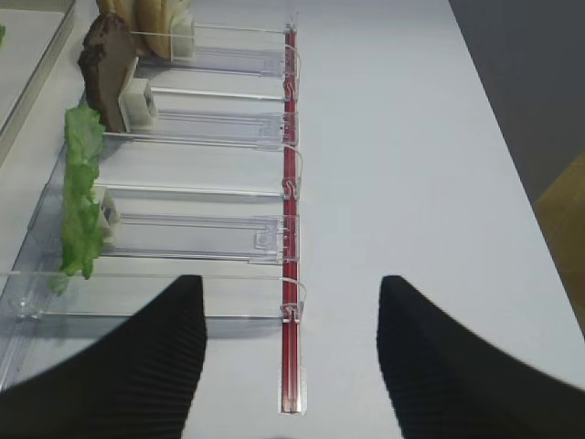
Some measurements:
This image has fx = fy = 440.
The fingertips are 16.9 cm off the work surface.
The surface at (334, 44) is 0.0 cm above the work surface.
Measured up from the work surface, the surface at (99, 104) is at 5.6 cm.
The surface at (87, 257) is 6.6 cm above the work surface.
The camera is 28.2 cm above the work surface.
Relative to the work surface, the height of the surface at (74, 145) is 10.2 cm.
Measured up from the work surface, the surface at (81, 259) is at 6.3 cm.
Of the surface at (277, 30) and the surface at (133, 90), the surface at (277, 30) is lower.
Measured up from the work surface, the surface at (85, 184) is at 9.2 cm.
